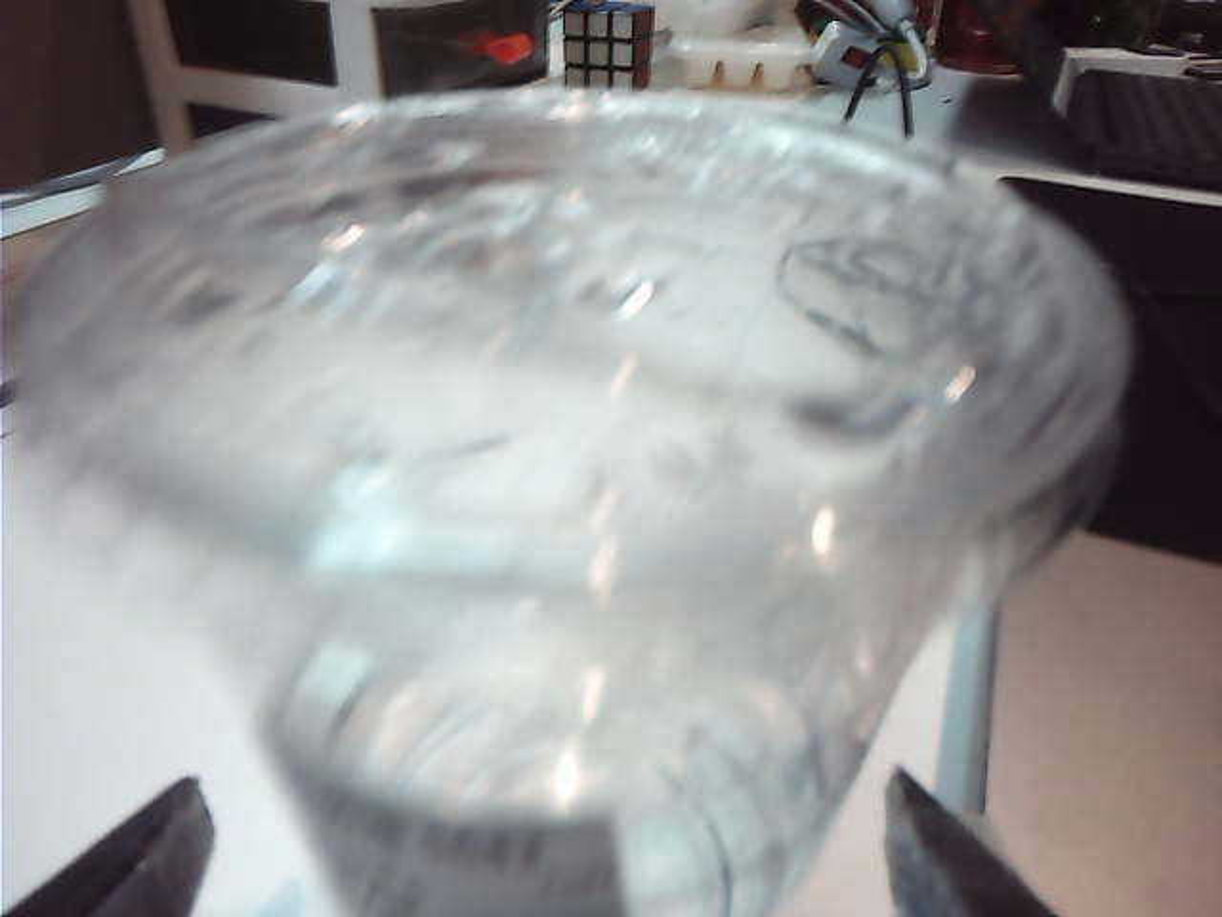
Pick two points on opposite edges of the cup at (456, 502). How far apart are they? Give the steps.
Physical span ≈ 29.5 cm
Opposite edges: (37, 502), (1093, 502)
Apparent span = 1093 - 37 = 1056 px
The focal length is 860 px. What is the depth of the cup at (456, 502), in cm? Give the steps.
Distance from the camera = focal length · physical span / apparent span = 860 · 29.5 / 1056 = 24.0 cm
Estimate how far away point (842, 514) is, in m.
0.249
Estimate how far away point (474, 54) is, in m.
0.404
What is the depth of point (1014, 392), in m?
0.307
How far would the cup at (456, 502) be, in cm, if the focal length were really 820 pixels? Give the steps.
Distance from the camera = focal length · physical span / apparent span = 820 · 29.5 / 1056 = 22.9 cm
